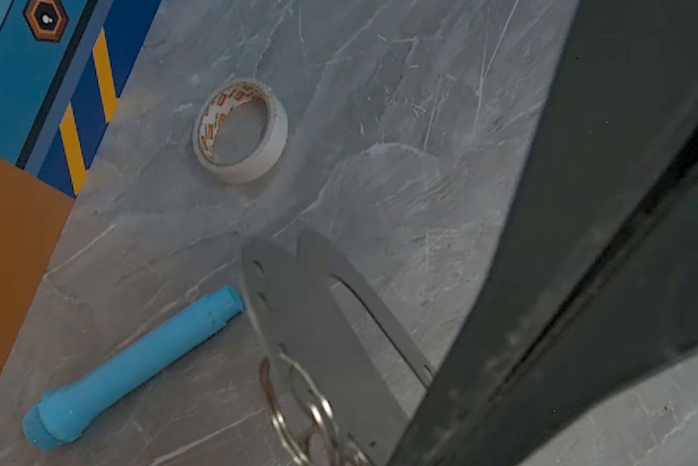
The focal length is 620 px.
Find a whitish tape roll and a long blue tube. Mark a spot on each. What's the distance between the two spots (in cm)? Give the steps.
Whitish tape roll: at (239, 92), depth ≈ 60.7 cm
Long blue tube: at (66, 409), depth ≈ 56.4 cm
Difference in the image plane ≈ 31.9 cm
Depth difference = 60.7 - 56.4 = 4.3 cm
Straight-line distance = sqrt(difference in the image plane^2 + depth difference^2) = sqrt(31.9^2 + 4.3^2) = 32.2 cm
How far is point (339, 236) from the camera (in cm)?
53.8
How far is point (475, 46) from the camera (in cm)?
52.7
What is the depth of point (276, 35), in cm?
62.3
